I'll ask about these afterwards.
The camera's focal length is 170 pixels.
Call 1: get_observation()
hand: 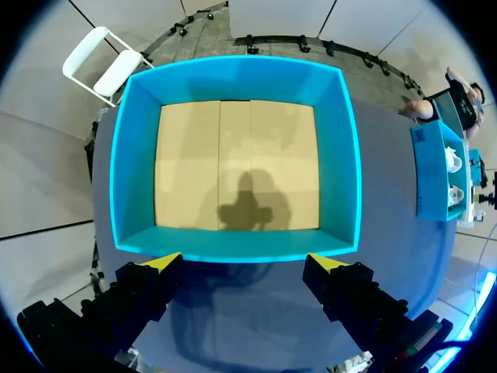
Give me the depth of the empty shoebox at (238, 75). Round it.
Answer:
10 inches.
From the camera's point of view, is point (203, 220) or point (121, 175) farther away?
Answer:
Point (203, 220).
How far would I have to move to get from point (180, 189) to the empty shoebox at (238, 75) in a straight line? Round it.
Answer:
10 inches.
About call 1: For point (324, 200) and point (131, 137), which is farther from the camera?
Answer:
Point (324, 200).
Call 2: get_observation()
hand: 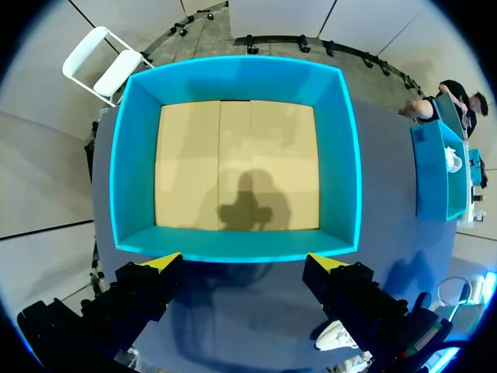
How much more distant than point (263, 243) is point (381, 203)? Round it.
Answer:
4 inches.
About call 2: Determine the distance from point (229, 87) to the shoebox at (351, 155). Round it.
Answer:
10 inches.
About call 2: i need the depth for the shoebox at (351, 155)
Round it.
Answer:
9 inches.
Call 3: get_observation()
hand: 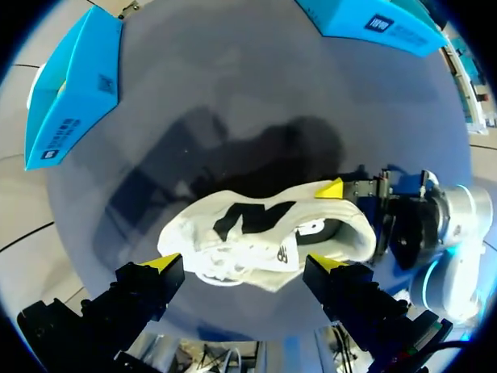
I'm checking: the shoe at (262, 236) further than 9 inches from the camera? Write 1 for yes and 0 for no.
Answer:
0
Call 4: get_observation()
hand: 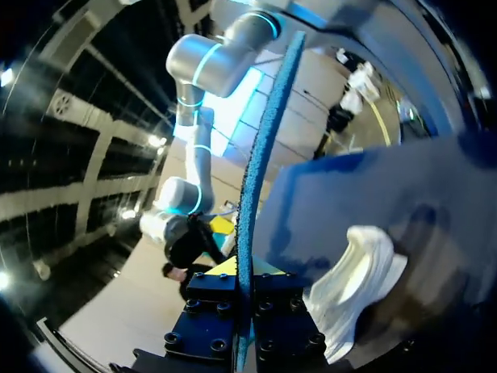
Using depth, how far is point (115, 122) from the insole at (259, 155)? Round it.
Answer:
192 inches.
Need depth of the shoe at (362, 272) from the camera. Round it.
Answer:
8 inches.
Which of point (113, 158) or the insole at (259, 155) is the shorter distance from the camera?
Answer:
The insole at (259, 155).
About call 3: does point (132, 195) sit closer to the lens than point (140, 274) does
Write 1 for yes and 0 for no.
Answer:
0
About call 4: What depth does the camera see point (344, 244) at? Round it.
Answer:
13 inches.
